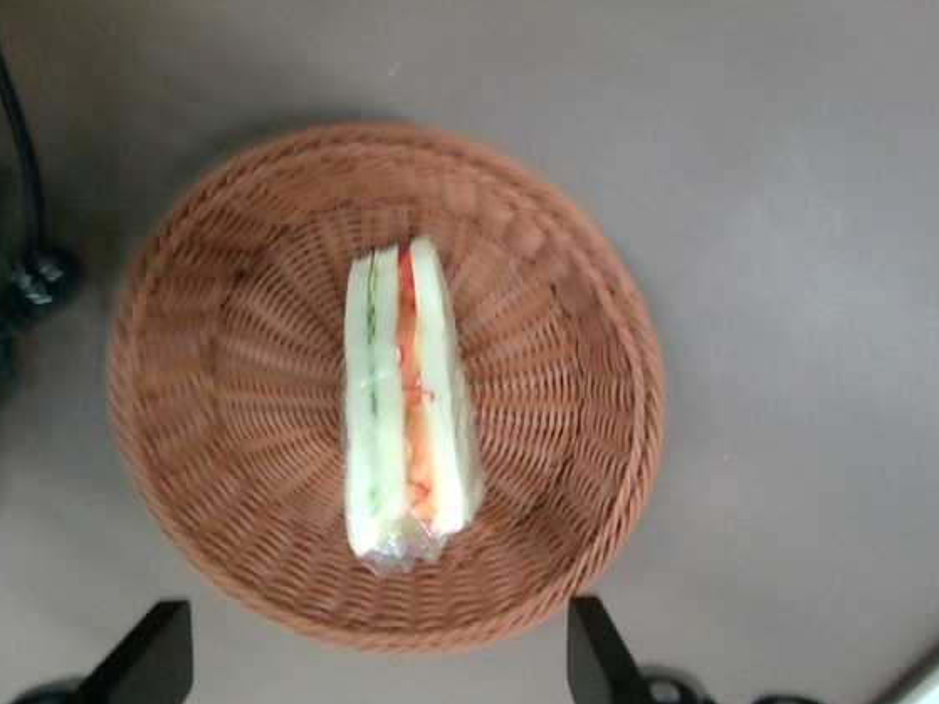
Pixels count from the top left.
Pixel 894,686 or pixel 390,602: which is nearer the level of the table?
Pixel 894,686
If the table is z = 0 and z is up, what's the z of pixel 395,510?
13.6cm
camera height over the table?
37.0cm
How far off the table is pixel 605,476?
4.3cm
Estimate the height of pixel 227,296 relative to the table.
1.8cm
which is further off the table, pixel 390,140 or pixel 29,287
Pixel 390,140
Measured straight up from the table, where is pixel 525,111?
0.0cm
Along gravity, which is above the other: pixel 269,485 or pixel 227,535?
Pixel 227,535
